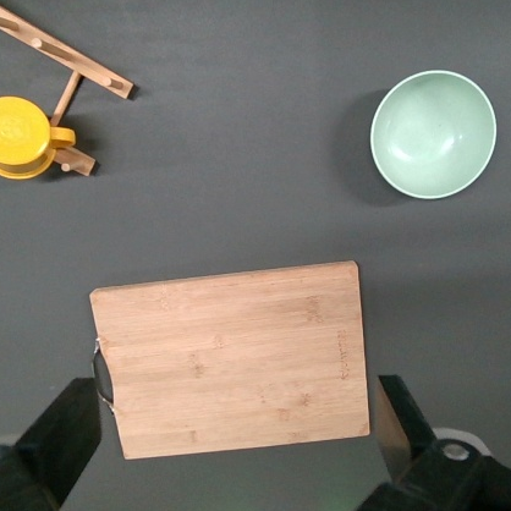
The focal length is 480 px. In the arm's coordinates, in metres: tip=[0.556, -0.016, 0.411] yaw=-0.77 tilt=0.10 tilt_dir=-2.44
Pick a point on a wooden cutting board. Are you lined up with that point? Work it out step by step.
Wooden cutting board: pixel (236, 360)
Spot straight below the gripper: (263, 216)
Error right in the image ≈ -0.037 m
Error up in the image ≈ -0.183 m
Image right, in the arm's axes = (cos(yaw), sin(yaw)) = (cos(-0.77), sin(-0.77)) = (0.718, -0.696)
Image up, in the arm's axes = (-sin(yaw), cos(yaw)) = (0.696, 0.718)
Move = error right × image right + error up × image up = -0.037 × (0.718, -0.696) + (-0.183) × (0.696, 0.718) = (-0.154, -0.106) m
New position = tip + move = (0.556, -0.016) + (-0.154, -0.106) = (0.402, -0.122) m
Distance to move = √((-0.154)² + (-0.106)²) = 0.187 m
Lined up (within 0.02 m)? 0.187 ≥ 0.02, so no
